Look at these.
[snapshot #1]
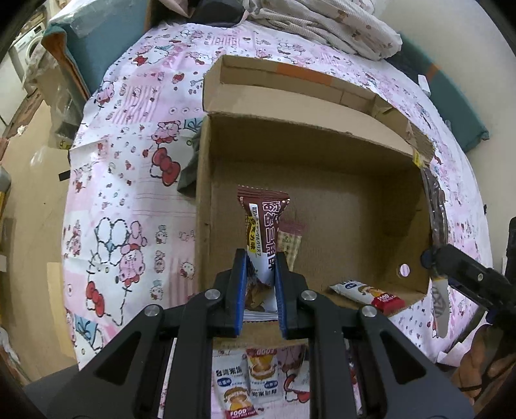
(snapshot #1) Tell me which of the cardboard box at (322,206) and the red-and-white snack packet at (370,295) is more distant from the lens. cardboard box
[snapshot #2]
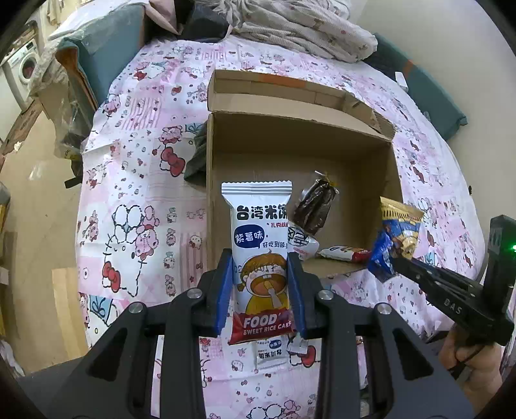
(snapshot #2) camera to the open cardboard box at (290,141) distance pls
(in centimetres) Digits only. 27.4
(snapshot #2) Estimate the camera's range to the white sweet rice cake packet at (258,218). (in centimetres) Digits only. 11.5
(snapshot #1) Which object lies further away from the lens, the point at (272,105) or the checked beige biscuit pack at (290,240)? checked beige biscuit pack at (290,240)
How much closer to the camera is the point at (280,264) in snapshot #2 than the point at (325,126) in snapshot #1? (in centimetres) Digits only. 4.4
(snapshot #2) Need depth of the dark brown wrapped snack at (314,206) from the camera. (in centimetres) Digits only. 30.5
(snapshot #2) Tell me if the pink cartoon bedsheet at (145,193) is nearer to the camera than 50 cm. Yes.
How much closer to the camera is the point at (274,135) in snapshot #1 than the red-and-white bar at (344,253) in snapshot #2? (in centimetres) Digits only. 7.9
